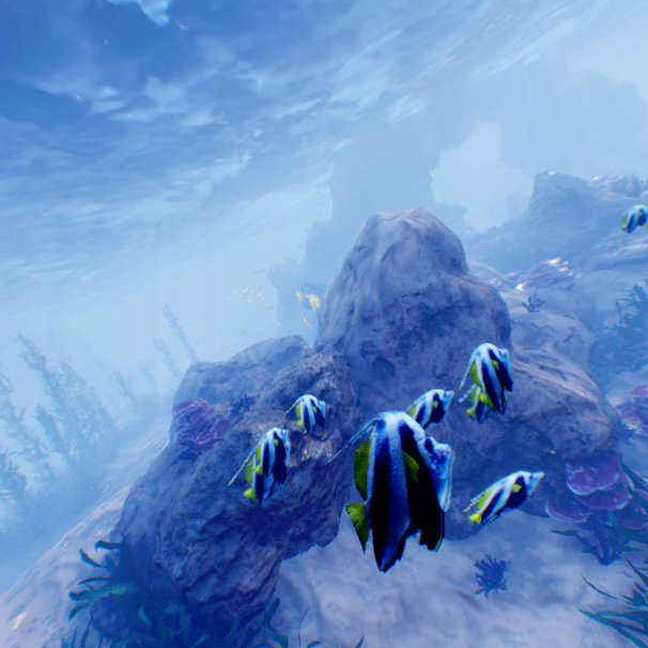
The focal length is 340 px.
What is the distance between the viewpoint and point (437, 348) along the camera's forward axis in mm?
6372

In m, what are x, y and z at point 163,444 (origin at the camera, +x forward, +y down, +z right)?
(14.96, 5.29, -7.09)

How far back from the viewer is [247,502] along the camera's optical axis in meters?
4.47

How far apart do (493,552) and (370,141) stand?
29.5 m

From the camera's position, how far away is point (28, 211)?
15.1m

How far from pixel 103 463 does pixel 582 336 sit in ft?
73.8

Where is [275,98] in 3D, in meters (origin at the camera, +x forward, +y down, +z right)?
(15.51, -10.32, -2.25)

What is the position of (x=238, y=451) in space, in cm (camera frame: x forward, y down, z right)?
(498, 186, -124)

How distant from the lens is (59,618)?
6.06 meters

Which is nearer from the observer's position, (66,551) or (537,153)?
(66,551)

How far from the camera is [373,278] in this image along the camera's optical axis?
22.9 feet

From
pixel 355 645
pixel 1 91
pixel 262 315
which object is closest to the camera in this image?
pixel 355 645

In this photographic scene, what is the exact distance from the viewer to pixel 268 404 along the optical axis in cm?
575

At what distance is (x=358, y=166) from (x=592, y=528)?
93.4 ft

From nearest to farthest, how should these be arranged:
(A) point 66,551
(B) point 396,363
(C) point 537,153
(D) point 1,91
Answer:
(B) point 396,363 < (A) point 66,551 < (D) point 1,91 < (C) point 537,153

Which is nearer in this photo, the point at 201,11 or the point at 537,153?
the point at 201,11

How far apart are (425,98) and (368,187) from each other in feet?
24.1

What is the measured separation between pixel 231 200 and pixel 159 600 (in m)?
27.8

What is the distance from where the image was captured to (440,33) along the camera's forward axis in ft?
54.9

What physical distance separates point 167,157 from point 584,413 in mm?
18393

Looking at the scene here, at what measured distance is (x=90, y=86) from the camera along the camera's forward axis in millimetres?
9864

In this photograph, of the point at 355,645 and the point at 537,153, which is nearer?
the point at 355,645

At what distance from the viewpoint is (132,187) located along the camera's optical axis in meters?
17.5
